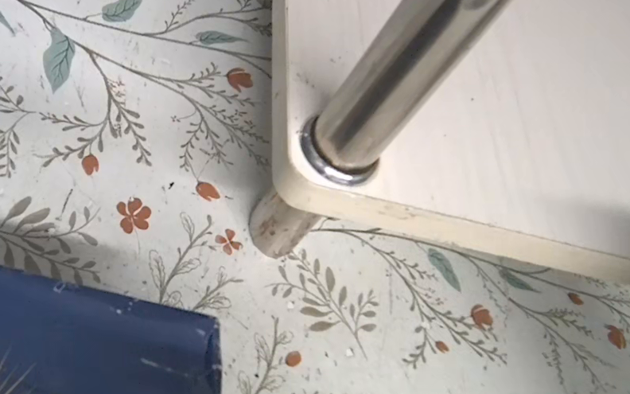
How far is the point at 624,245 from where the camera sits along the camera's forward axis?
252 mm

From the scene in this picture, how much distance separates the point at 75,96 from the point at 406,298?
0.605 ft

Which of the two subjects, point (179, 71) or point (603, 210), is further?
point (179, 71)

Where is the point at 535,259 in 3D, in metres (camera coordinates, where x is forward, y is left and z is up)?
(0.243, -0.080, -0.024)

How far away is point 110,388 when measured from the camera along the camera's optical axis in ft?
0.41

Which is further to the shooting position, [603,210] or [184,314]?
[603,210]

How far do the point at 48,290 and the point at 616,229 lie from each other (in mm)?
221

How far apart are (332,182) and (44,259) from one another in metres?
0.12

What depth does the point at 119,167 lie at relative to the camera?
9.41 inches

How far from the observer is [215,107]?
0.28 m

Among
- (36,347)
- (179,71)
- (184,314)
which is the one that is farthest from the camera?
(179,71)

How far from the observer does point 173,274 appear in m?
0.23

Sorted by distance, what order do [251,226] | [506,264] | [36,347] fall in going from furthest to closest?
[506,264], [251,226], [36,347]

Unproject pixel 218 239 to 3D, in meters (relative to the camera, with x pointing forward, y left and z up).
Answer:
(0.245, 0.045, -0.019)

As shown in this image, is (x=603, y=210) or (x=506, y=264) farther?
(x=506, y=264)

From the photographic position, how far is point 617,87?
0.31 meters

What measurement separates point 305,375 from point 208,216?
0.256ft

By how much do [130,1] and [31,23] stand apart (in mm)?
60

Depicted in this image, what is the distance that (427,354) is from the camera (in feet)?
0.88

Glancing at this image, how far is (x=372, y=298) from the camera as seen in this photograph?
10.57 inches

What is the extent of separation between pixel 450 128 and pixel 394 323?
8.5cm

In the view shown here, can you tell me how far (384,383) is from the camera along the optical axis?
0.25m

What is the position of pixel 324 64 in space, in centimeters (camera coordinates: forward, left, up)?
(23.3, -0.1, 5.0)
